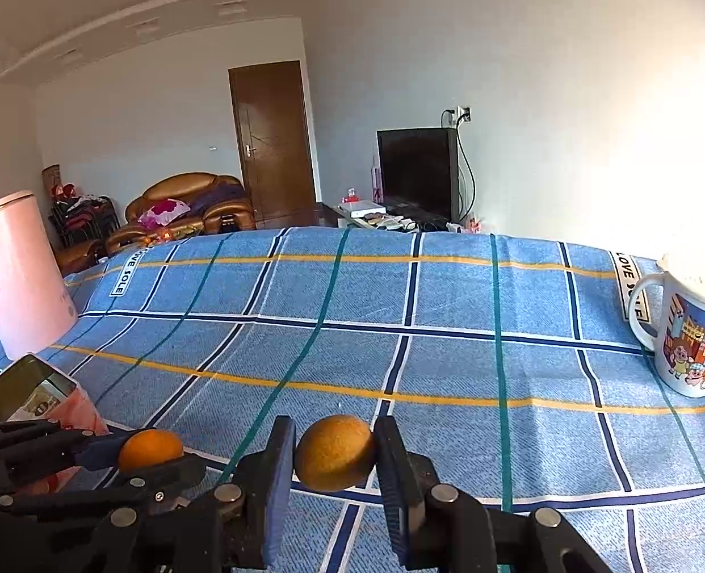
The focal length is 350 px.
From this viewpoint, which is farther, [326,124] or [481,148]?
[326,124]

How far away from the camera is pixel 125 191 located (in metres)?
3.51

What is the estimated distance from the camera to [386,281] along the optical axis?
1.083ft

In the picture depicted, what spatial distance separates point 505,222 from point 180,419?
4.869 ft

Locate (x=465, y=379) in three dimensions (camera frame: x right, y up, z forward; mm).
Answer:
(80, -63, 231)

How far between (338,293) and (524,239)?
7.89 inches

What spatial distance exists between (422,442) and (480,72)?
1599 millimetres

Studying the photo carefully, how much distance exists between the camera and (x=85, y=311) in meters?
0.41

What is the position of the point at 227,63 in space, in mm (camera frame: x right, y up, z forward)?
(-1445, 2816, 3462)

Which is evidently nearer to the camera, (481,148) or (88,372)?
(88,372)

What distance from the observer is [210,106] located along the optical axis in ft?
11.80

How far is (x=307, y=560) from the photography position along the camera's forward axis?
122 mm

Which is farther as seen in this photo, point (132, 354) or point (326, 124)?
point (326, 124)

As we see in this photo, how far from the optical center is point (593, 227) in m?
0.97

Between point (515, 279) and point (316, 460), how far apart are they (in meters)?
0.27

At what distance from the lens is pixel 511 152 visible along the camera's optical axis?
126.3cm

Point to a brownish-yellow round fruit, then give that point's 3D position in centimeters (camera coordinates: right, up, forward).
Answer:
(335, 452), at (-0.5, -5.0, 9.7)

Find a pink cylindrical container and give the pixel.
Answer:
[20,272]

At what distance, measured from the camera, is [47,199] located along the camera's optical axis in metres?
2.85
